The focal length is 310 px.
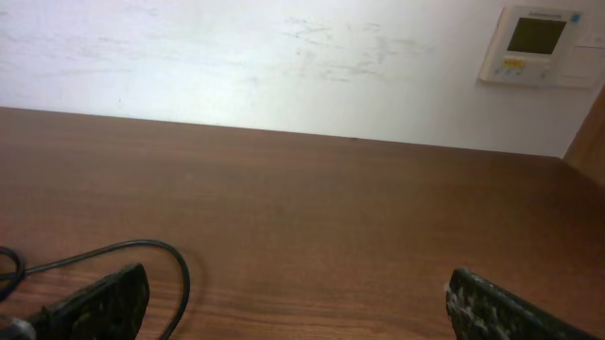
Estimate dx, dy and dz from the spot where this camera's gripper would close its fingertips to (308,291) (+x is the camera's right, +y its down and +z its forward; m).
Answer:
(0.009, 0.083, 0.201)

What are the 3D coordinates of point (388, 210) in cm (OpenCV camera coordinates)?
(12.2, 5.7, 42.5)

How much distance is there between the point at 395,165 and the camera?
546 mm

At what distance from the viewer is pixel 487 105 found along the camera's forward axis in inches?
23.45

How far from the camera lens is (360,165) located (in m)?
0.53

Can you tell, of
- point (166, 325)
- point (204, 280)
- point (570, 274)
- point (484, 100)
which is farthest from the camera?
point (484, 100)

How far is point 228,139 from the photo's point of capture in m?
0.58

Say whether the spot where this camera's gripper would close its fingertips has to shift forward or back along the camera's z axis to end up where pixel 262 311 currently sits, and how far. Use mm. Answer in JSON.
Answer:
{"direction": "forward", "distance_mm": 178}

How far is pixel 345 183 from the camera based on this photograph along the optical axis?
0.47 metres

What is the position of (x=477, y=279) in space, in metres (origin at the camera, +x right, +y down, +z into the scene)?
(0.048, 0.029, 0.082)

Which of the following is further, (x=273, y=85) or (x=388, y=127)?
(x=388, y=127)

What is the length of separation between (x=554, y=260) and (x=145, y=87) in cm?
70.0

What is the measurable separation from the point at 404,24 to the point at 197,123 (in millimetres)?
432

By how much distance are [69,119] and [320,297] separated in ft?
1.95

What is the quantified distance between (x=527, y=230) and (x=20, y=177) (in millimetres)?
695

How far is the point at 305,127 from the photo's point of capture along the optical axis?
0.63 m

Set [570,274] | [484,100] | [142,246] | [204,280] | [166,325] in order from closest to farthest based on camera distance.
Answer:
[166,325]
[204,280]
[142,246]
[570,274]
[484,100]

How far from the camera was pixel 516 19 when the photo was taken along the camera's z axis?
1.672 ft

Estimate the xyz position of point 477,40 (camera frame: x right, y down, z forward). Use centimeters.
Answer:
(31.5, -22.8, 53.8)

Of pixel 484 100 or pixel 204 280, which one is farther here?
pixel 484 100

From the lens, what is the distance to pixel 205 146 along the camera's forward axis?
1.776ft

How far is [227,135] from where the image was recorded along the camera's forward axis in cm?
58.9

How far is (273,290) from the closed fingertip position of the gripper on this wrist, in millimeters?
216

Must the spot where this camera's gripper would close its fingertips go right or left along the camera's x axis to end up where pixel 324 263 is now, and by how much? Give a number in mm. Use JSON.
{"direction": "right", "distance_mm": 27}

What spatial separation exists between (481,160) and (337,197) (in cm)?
34.9

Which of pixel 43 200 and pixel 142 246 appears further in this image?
pixel 43 200

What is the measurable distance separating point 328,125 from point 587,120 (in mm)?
511
